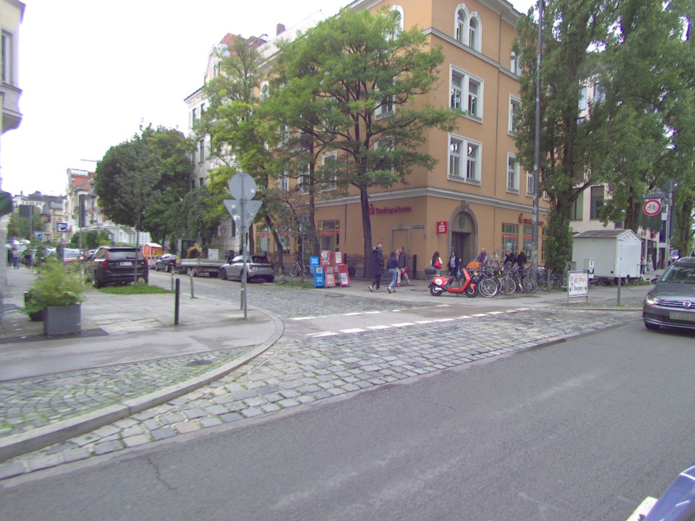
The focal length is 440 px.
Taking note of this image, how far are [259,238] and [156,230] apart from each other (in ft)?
47.3

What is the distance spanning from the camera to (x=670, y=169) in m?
24.1

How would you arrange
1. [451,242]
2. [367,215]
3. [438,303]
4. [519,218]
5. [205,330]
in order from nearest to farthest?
[205,330]
[438,303]
[367,215]
[451,242]
[519,218]

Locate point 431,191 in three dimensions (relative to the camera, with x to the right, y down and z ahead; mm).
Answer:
(4545, -3646, 23827)

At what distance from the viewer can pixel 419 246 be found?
24247 millimetres

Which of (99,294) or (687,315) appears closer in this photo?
(687,315)

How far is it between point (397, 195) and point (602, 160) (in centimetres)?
1026

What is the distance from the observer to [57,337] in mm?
6902

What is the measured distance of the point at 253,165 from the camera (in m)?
26.9

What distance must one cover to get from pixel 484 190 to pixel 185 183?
34.3 meters

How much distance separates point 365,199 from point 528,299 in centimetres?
1078

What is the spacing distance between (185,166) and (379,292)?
34.7m

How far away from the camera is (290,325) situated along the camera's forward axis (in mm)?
8449

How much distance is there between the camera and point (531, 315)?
11124 mm

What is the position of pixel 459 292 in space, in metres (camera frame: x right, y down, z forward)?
(4.30, 1.19, 16.82)

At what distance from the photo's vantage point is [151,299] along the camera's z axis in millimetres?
12824

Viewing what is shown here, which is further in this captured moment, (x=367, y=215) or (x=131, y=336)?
(x=367, y=215)

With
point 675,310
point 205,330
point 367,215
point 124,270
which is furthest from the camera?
point 367,215

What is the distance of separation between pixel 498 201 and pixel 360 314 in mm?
21109

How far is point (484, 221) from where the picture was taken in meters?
27.4

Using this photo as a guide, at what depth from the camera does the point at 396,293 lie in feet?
53.6

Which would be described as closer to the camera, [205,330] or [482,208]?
[205,330]

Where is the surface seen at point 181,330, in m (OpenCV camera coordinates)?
(-2.95, 1.20, 7.75)
